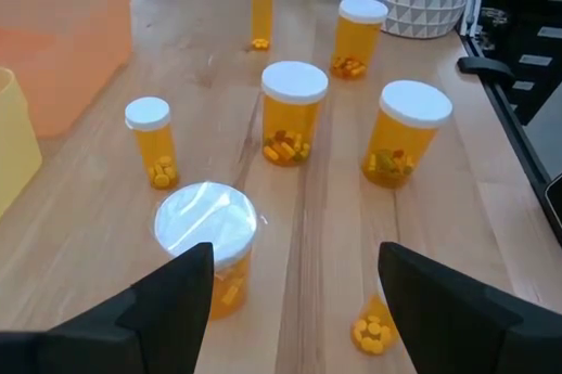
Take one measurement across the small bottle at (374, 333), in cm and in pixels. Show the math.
Actual size ≈ 2.2 cm
Edge pixels: (362, 311), (384, 350)
Size in the image = √((384 − 362)² + (350 − 311)²) = 45 px
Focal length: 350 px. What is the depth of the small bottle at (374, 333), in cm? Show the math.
Depth = focal length × actual size ÷ size in the image = 350 × 2.2 ÷ 45 = 17.1 cm
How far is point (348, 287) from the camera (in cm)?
20.7
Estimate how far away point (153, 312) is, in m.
0.065
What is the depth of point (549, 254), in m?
0.232
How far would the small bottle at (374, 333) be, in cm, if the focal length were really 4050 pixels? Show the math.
Depth = focal length × actual size ÷ size in the image = 4050 × 2.2 ÷ 45 = 198.0 cm
